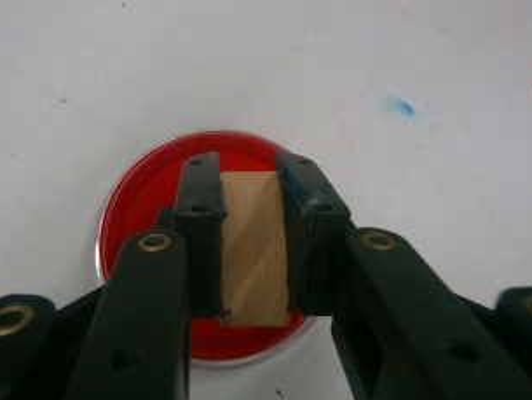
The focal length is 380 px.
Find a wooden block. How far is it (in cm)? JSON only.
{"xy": [253, 231], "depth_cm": 9.6}
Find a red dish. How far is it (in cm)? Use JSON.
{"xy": [145, 189], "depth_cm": 12.9}
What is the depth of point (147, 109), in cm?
15.4
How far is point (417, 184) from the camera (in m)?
0.144
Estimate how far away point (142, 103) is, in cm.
15.4
